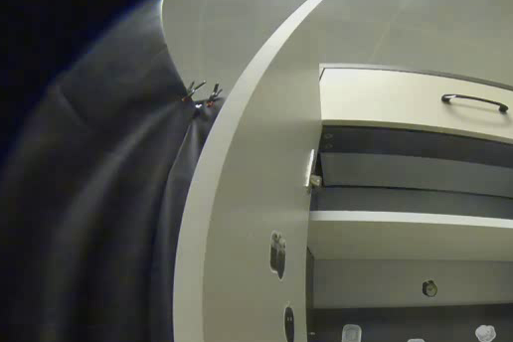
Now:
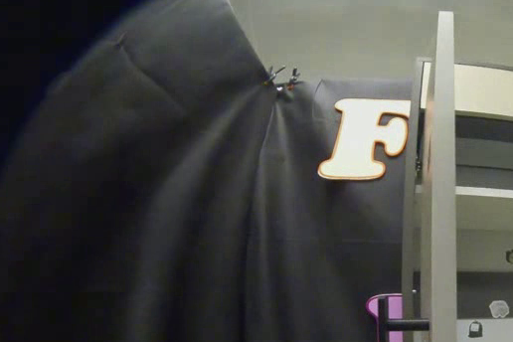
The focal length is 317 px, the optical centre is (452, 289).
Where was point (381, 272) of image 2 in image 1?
hidden
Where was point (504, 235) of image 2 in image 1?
[420, 264]
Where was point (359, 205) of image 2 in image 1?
hidden
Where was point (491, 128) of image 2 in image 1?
[397, 140]
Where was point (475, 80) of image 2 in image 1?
[376, 84]
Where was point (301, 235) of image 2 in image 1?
hidden
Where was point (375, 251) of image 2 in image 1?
hidden
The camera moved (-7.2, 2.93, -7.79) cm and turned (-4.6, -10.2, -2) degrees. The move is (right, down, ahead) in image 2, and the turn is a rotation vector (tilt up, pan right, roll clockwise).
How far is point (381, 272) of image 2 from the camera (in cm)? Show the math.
Match in image 1: hidden, so can't triangulate
Estimated depth ≈ 73.2 cm
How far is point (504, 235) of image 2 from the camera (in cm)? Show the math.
Match in image 1: (420, 264)
Lens distortion: too large to triangulate
Estimated depth ≈ 72.6 cm
